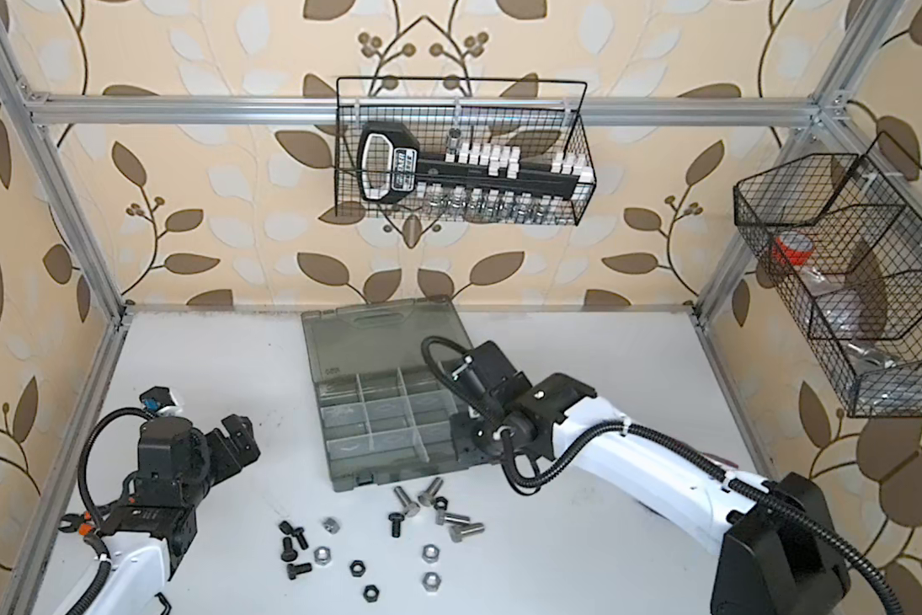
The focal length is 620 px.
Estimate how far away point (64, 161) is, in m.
1.021
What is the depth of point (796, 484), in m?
0.484
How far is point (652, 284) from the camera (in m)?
1.207
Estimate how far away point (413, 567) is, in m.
0.906
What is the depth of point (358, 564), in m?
0.903
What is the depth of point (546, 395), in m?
0.630
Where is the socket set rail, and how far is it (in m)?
(461, 181), 0.858 m
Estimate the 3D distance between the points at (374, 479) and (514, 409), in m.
0.391
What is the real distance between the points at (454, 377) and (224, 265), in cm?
64.3
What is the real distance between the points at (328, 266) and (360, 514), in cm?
48.5
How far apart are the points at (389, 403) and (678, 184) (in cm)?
61.1
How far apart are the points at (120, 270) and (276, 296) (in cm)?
30.2
